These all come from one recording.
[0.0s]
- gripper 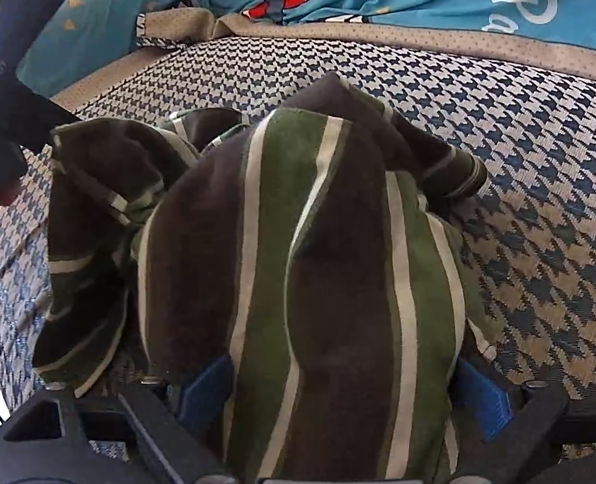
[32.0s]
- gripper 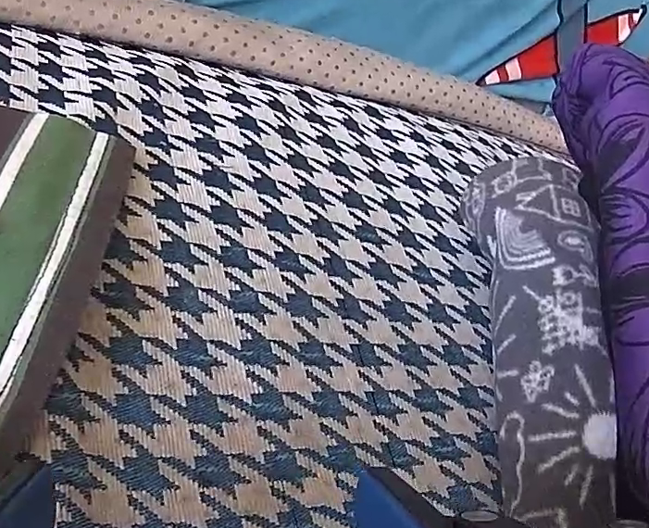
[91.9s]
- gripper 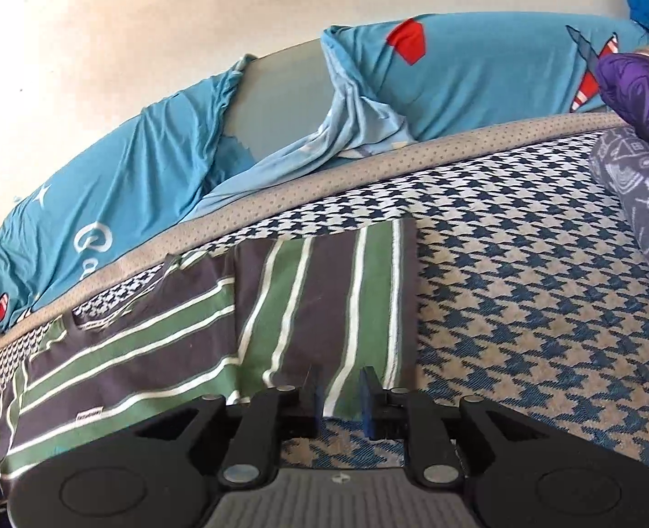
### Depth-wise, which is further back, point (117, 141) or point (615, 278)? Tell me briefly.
Point (117, 141) is deeper.

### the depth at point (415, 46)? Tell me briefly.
Close to 32.9 cm.

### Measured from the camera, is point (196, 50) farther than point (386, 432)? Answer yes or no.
yes

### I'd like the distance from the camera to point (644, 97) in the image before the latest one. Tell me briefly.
About 28.0 cm.

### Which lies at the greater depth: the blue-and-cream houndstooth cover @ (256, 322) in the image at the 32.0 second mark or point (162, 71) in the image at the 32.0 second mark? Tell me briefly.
I'd go with point (162, 71) in the image at the 32.0 second mark.

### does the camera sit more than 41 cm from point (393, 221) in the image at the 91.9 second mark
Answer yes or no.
no

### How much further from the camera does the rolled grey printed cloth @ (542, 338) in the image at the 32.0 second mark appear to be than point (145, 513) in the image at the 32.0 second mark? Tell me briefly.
Looks like 7.5 cm.

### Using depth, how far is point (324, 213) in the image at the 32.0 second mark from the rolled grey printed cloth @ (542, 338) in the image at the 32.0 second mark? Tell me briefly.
Somewhere around 11.8 cm.

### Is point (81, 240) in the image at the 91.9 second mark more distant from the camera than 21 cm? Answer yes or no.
yes

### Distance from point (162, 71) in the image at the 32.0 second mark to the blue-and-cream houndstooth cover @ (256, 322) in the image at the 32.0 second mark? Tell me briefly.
I'd say 15.5 cm.

